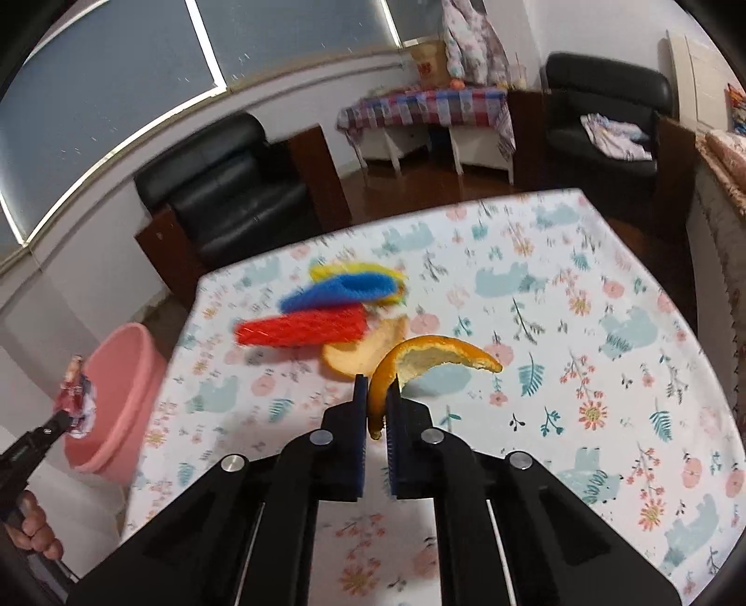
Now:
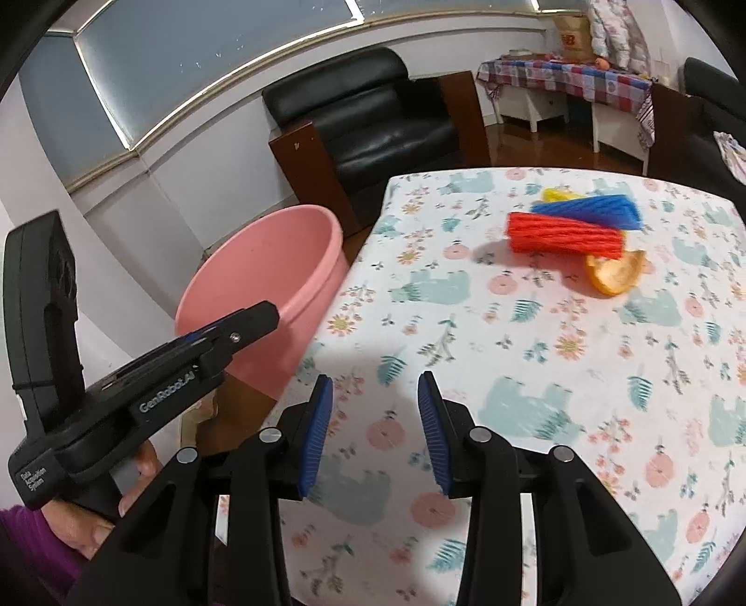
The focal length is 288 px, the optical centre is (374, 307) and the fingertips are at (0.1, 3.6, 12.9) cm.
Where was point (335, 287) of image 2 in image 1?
[152, 402]
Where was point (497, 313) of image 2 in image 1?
[256, 417]
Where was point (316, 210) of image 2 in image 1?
[138, 328]
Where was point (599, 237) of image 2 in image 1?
[329, 326]
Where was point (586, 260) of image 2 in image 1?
[323, 350]
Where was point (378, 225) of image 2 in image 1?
[181, 336]
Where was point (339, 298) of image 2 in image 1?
[153, 414]
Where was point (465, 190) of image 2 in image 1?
[255, 282]
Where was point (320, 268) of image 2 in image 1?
[133, 390]
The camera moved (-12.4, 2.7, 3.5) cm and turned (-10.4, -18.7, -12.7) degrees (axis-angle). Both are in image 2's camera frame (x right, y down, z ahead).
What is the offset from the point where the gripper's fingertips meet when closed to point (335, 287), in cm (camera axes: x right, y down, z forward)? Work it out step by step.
In image 1: (152, 402)
Lens distortion: too large to triangulate
Depth ≈ 26.2 cm
Right of the camera = (x - centre x) · depth / focal length = (335 - 374) · 26.2 / 288 = -3.5 cm
Down from the camera = (y - centre y) · depth / focal length = (287 - 307) · 26.2 / 288 = -1.8 cm
Offset = (right, down, depth) - fingertips = (-3.5, -1.8, 26.2) - (0.1, 3.6, 12.9) = (-3.6, -5.4, 13.3) cm
Would the fingertips close on that exact spot? no
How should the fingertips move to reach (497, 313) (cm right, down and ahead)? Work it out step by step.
In image 1: (256, 417)
Lens distortion: too large to triangulate
Depth ≈ 19.6 cm
Right of the camera ≈ 8.9 cm
Down from the camera ≈ 0.5 cm
Offset = (right, down, depth) - fingertips = (8.9, 0.5, 19.6) - (0.1, 3.6, 12.9) = (8.8, -3.1, 6.7) cm
Would the fingertips close on that exact spot? no
